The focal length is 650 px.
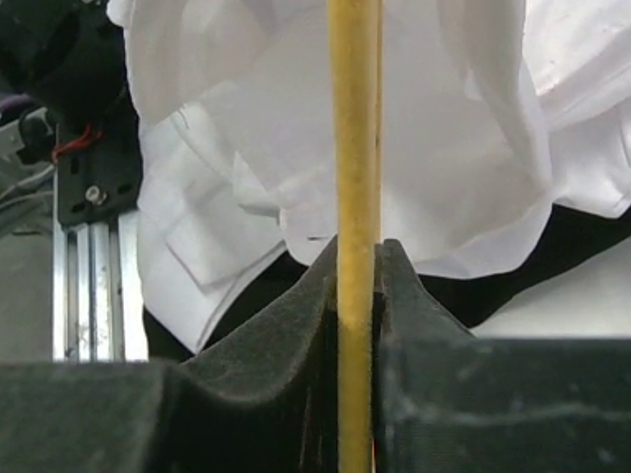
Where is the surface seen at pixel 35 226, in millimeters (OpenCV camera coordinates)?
(-493, -21, 1212)

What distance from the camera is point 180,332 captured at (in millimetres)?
366

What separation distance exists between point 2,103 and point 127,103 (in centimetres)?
12.7

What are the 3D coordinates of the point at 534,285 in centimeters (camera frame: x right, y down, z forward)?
(11.2, 2.6, 32.4)

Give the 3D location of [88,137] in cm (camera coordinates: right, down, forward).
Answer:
(-15.7, -6.9, 46.5)

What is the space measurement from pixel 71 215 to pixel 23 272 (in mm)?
1142

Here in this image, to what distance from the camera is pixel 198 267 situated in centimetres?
37.2

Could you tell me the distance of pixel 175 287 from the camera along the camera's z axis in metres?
0.38

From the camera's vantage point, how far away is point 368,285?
10.0cm

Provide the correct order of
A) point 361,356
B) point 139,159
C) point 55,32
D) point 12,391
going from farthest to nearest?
point 139,159, point 55,32, point 361,356, point 12,391

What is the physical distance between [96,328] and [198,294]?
0.09 meters

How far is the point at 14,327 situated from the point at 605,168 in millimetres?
1427

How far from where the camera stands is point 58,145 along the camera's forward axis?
0.48m

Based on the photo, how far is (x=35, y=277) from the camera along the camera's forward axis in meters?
1.49

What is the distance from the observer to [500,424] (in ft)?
0.10

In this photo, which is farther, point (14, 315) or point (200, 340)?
point (14, 315)

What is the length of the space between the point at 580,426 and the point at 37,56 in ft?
1.35

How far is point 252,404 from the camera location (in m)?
0.04

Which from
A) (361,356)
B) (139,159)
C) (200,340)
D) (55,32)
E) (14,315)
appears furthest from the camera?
(14,315)

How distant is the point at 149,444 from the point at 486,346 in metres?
0.02

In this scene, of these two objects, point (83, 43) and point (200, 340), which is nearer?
point (200, 340)

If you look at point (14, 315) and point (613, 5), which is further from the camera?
point (14, 315)

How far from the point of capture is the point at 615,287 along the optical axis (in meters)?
0.31
